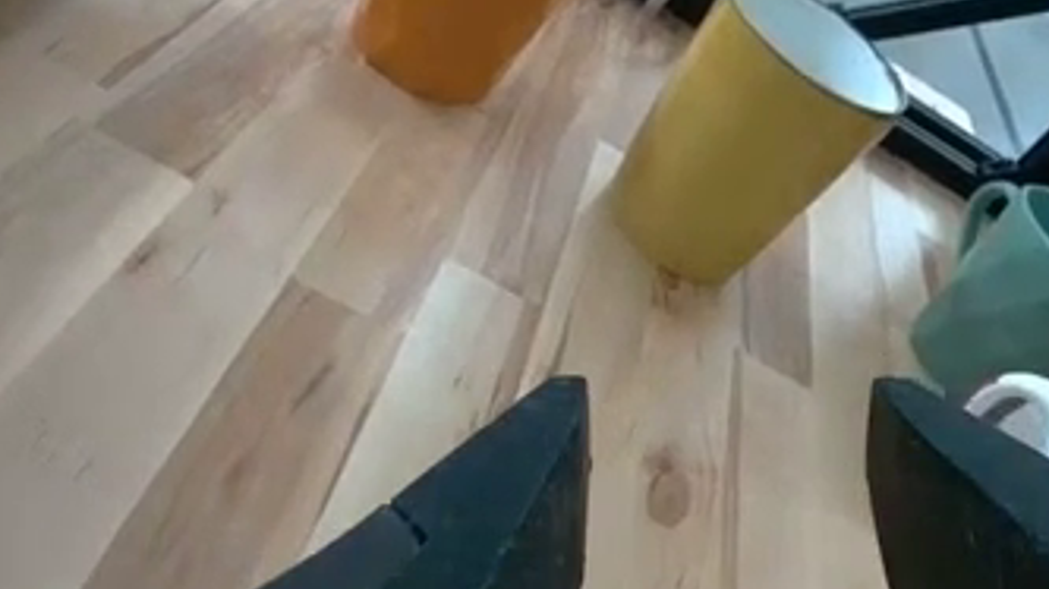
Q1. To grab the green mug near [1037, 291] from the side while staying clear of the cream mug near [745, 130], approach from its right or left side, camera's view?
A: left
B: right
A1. B: right

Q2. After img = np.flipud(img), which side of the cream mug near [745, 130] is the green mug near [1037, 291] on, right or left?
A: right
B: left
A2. A: right

